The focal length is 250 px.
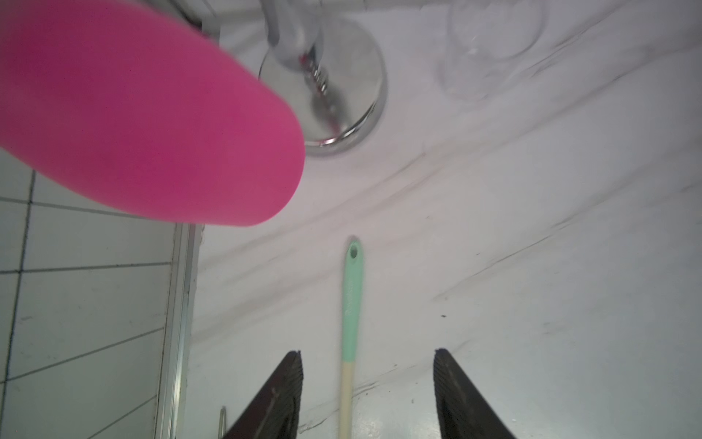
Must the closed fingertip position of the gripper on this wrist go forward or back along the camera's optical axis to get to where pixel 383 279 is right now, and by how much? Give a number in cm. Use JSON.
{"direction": "forward", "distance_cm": 15.6}

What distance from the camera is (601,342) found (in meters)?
0.22

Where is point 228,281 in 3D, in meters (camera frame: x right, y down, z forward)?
(-0.149, 0.063, 0.272)

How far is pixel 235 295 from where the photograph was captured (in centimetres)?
27.0

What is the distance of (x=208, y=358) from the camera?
0.27 metres

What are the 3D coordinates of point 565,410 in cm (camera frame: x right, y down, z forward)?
(18.2, 16.1, 22.2)

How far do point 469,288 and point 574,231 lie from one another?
0.361 feet

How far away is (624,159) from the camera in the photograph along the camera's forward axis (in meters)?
0.23

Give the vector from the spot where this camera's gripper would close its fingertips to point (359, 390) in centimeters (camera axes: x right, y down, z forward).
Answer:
(-0.3, 10.7, 15.0)

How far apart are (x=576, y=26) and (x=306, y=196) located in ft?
1.05

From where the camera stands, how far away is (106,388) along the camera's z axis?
0.28 meters

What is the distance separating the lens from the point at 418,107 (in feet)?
0.86

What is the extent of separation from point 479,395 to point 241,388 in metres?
0.28

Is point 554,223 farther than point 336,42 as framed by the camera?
No

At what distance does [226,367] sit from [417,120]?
1.050 ft

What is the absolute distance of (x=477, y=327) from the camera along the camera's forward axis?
0.24m

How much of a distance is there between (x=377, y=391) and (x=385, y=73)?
0.30m

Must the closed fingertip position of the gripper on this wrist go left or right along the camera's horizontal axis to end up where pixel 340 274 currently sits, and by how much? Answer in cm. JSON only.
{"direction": "left", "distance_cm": 2.4}

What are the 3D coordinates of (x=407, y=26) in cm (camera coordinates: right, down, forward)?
(4.8, -19.8, 26.9)

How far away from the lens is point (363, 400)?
0.800 feet

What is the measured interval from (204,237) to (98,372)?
0.18 meters

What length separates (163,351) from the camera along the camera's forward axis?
332 millimetres

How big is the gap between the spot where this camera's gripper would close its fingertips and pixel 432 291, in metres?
0.17
